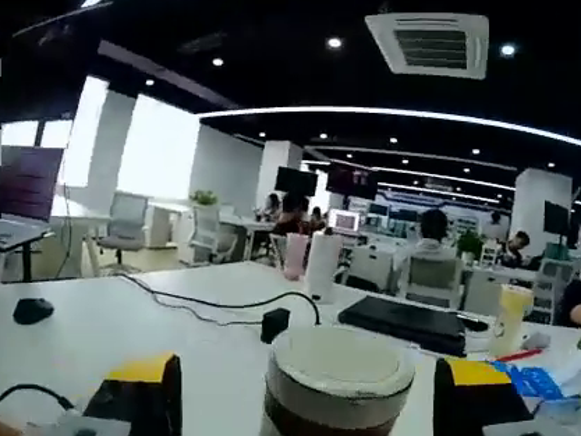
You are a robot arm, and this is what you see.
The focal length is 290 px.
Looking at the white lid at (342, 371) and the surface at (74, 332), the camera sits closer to the white lid at (342, 371).
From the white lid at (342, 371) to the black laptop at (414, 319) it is 74 cm.
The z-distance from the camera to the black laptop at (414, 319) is 72 cm.
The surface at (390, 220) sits 529 cm from the camera.
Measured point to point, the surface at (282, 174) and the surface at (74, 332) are 383 cm apart.
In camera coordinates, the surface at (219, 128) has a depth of 617 cm.
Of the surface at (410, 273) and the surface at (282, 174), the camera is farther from the surface at (282, 174).
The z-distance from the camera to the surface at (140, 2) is 223 cm.
